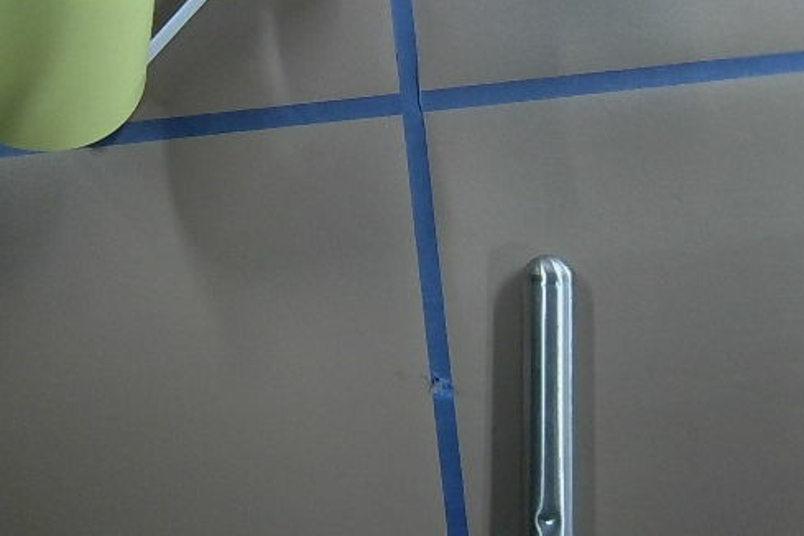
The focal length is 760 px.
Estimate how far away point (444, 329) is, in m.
0.360
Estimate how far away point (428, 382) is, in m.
0.360
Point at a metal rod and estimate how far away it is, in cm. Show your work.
Pixel: (549, 283)
Opposite edges: (526, 448), (572, 448)
Span in the image = 572 − 526 = 46 px
True span ≈ 2.1 cm
Distance = focal length × true span ÷ span in the image = 760 × 2.1 ÷ 46 = 34.7 cm
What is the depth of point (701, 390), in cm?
36.4
